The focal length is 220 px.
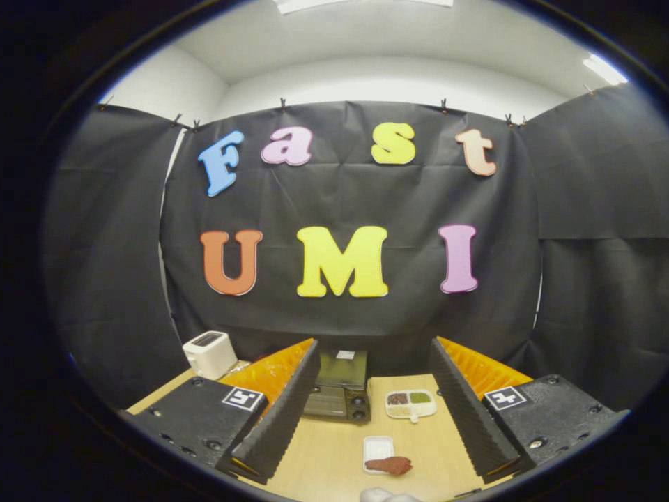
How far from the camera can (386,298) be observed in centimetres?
81.9

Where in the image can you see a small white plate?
(378, 450)

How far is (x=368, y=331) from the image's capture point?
0.81 metres

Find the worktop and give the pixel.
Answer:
(329, 453)

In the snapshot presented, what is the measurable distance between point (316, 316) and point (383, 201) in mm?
578

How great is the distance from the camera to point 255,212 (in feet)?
2.96

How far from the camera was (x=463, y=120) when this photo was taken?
0.78 metres

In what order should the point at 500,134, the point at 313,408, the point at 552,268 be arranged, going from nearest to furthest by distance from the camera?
the point at 313,408 < the point at 552,268 < the point at 500,134

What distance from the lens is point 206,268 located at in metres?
0.91

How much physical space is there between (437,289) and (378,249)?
289 mm

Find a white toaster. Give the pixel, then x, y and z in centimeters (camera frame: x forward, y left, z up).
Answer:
(209, 353), at (63.9, 48.4, -41.6)

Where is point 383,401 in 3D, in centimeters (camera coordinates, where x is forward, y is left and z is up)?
(56.8, -13.1, -57.6)

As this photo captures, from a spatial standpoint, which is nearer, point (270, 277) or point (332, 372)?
point (332, 372)

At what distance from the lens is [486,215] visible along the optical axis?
74.7 cm

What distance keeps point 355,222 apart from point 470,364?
31.52 inches

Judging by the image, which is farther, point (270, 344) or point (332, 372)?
point (270, 344)

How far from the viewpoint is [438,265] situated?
787 mm

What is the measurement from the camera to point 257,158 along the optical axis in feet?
2.99

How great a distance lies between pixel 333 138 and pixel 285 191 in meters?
0.34

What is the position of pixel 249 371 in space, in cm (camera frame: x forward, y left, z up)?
(9.7, 5.0, -7.3)

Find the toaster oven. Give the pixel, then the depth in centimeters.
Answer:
(340,390), 43.4 centimeters
